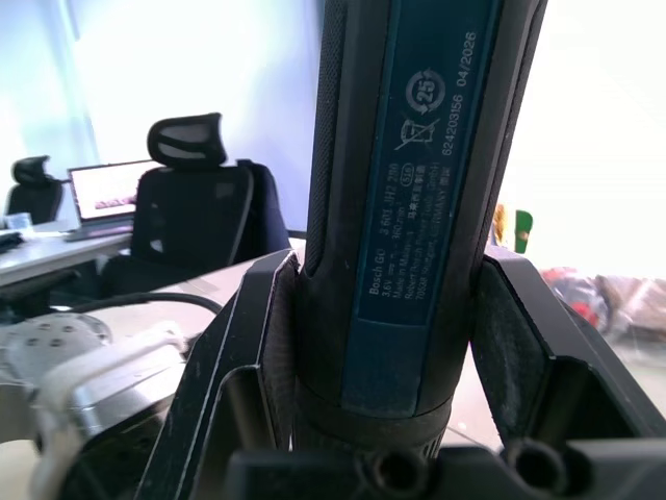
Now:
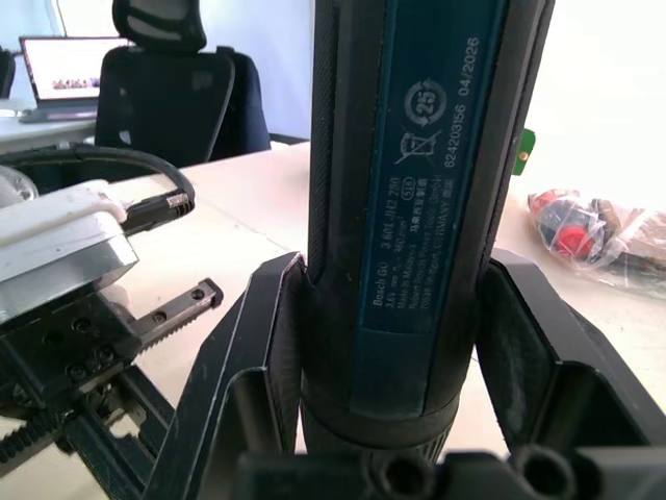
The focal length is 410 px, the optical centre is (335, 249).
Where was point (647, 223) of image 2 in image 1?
[649, 293]
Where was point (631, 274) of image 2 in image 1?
[641, 346]
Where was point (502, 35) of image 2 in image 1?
on the gripper
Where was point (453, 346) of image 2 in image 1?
on the gripper
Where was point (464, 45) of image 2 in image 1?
on the gripper
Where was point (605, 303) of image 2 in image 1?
hidden
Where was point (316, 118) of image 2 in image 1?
on the gripper
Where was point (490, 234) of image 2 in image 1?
on the gripper
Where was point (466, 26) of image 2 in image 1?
on the gripper
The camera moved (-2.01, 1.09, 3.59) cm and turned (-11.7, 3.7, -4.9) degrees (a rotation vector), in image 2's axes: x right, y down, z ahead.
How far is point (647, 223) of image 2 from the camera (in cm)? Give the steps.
Same point in image 1: (649, 293)
Lens distortion: small
With the camera's turn undone = (649, 293) rotated by (11.7, -3.7, 4.9) degrees = (606, 233)
Shift in x = 606 − 647 = -41 px
Pixels from centre = 606 − 335 = 271 px
Depth = (focal length × move right − pixels from centre × move ahead) ÷ shift = (410 × (-2.01) − 271 × 3.59) ÷ (-41) = (-824.1 − 972.89) ÷ (-41) = -1796.99 ÷ (-41) = 43.8 cm
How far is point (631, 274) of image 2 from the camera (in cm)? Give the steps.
Same point in image 1: (641, 346)
Lens distortion: small
With the camera's turn undone = (641, 346) rotated by (11.7, -3.7, 4.9) degrees = (588, 281)
Shift in x = 588 − 631 = -43 px
Pixels from centre = 588 − 335 = 253 px
Depth = (focal length × move right − pixels from centre × move ahead) ÷ shift = (410 × (-2.01) − 253 × 3.59) ÷ (-43) = (-824.1 − 908.27) ÷ (-43) = -1732.37 ÷ (-43) = 40.3 cm
